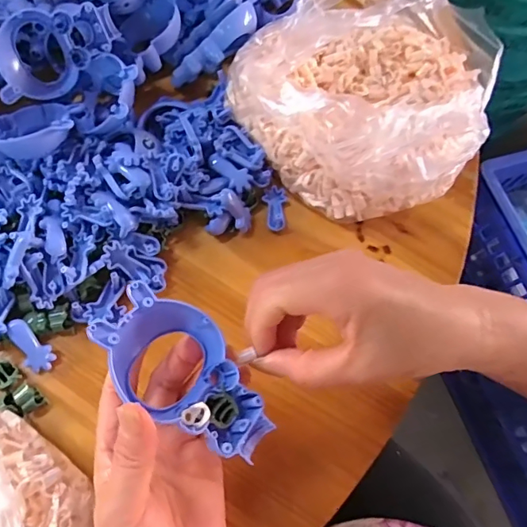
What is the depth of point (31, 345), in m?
0.320
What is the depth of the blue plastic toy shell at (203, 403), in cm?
24.4
